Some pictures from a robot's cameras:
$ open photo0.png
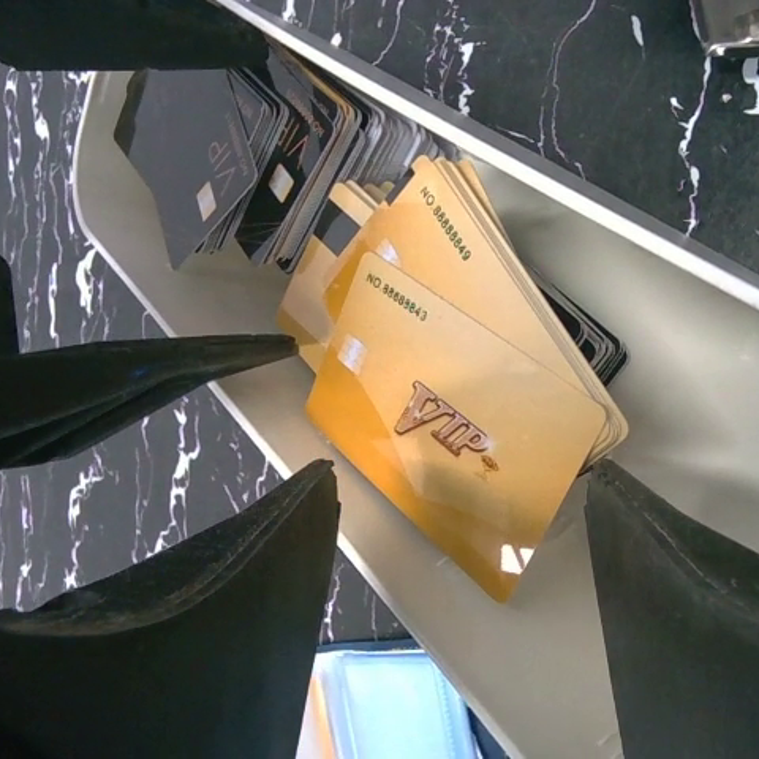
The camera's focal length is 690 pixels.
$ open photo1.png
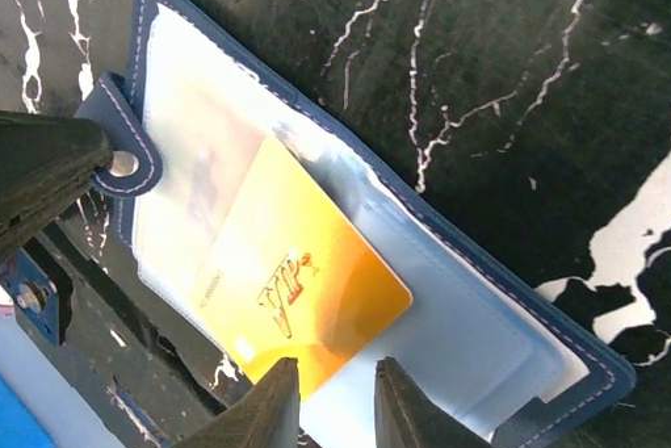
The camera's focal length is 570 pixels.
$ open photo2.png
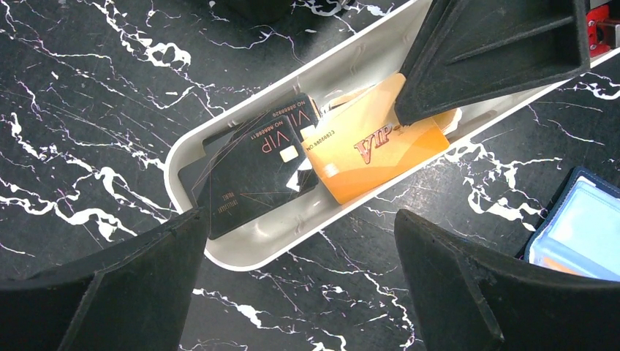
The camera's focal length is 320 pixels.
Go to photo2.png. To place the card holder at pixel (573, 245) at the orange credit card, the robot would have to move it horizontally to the left in the image.
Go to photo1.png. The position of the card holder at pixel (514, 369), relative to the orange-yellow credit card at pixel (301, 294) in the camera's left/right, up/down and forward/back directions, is 5.2 cm right, 1.8 cm down and 2.6 cm back.
